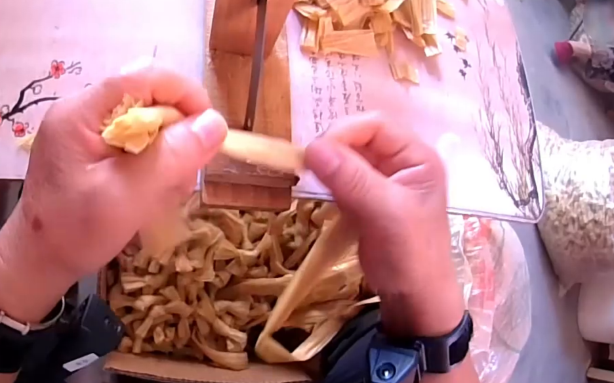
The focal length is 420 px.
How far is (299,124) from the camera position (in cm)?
31.3

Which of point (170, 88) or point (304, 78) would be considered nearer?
point (170, 88)

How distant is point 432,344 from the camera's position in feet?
0.845

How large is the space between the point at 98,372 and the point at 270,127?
0.598 metres

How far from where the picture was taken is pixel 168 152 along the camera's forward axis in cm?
15.9

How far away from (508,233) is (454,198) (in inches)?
13.84

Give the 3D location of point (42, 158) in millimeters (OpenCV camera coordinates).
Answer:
(-107, -16, 147)

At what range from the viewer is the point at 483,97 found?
16.00 inches

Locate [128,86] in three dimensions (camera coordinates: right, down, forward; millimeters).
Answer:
(-70, -44, 155)

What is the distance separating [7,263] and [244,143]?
12.9 centimetres

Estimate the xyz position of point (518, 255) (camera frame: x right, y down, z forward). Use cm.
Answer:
(37.4, 9.2, 64.6)

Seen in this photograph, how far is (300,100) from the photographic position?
317 millimetres

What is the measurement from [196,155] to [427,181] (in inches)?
5.17

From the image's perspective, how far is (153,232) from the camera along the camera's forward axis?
0.186 meters

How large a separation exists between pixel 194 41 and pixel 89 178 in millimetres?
183

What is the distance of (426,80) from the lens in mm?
374

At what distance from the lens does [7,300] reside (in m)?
0.152

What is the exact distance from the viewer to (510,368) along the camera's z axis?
25.30 inches

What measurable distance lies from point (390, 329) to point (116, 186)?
7.59 inches
